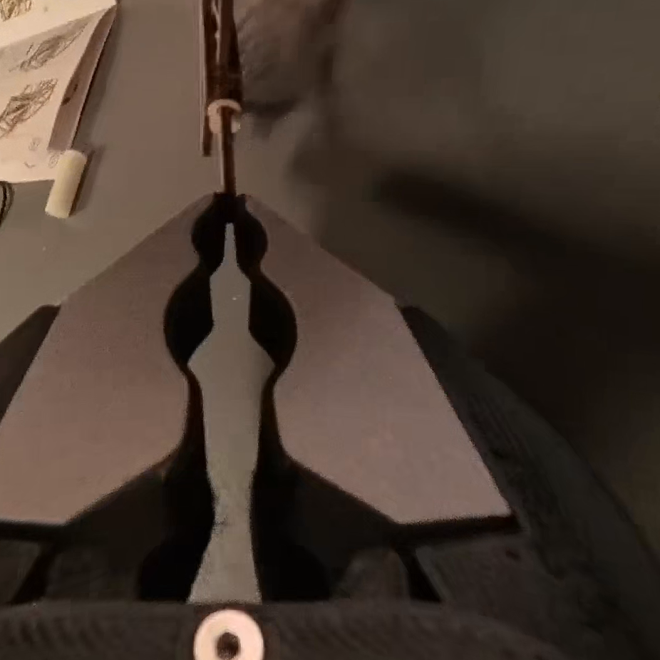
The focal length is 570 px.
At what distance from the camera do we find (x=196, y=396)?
0.262 feet

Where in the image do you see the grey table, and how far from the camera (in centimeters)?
(143,92), 21.4 centimeters

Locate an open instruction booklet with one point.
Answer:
(10,18)

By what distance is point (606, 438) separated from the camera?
0.394 ft

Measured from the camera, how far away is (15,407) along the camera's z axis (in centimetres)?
7.3

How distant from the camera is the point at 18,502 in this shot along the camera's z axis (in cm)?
6.4

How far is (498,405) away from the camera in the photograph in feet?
0.281

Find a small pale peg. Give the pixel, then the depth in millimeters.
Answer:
(221, 112), 137 millimeters

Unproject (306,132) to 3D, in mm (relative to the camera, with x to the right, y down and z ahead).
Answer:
(-9, -61, 170)

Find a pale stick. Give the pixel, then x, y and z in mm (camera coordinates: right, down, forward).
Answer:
[65,184], at (-110, -60, 215)

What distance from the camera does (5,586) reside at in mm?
57

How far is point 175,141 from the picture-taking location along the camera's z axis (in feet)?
0.649

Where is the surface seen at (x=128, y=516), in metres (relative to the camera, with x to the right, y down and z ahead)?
(-0.024, 0.021, 0.066)

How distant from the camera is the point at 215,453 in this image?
16.0 centimetres
